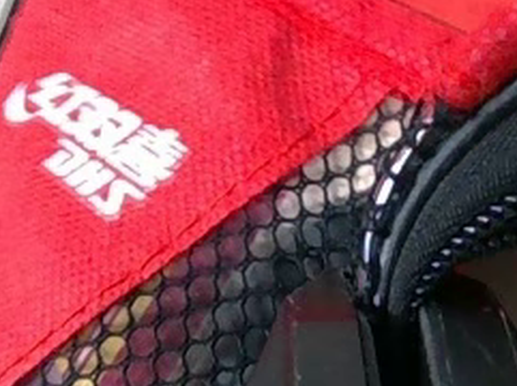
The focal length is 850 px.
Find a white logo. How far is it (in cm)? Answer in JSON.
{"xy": [114, 155], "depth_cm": 11.8}
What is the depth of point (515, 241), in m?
0.09
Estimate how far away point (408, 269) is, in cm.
8.2
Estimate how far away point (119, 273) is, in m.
0.11
